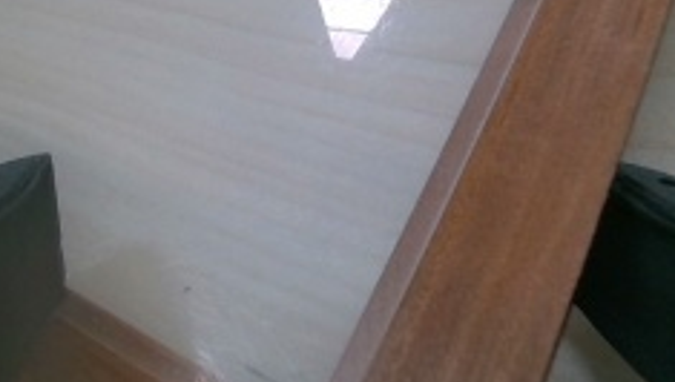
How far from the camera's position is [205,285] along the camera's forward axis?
0.455 ft

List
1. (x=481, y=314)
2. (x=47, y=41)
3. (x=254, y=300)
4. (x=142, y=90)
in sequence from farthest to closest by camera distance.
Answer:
(x=47, y=41)
(x=142, y=90)
(x=254, y=300)
(x=481, y=314)

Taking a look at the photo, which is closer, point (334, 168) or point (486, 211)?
point (486, 211)

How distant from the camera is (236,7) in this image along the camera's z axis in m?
0.167

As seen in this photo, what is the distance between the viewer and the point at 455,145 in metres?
0.130

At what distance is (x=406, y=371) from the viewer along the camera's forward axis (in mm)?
70

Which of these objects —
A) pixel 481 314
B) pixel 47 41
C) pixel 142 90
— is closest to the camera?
pixel 481 314

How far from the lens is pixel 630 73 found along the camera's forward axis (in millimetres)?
81

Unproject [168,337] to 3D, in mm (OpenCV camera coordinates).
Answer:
(-37, 32, 136)

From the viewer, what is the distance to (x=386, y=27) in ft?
0.492

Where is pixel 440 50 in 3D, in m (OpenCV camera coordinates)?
(0.023, -0.032, 0.143)

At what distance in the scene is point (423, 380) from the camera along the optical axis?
0.228 ft

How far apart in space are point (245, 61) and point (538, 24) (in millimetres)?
88

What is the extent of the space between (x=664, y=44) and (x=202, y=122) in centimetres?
10.3

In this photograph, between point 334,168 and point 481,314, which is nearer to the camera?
point 481,314

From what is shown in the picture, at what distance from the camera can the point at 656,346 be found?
0.264 feet

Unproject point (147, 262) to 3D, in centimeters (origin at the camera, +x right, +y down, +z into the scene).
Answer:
(-4.5, 1.7, 14.5)

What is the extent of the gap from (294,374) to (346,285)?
2.0cm

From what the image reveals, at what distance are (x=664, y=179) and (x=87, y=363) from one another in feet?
0.262

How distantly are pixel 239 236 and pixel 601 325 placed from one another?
0.077 m

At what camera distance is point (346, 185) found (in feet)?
0.452

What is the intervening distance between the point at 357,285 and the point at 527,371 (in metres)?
0.063
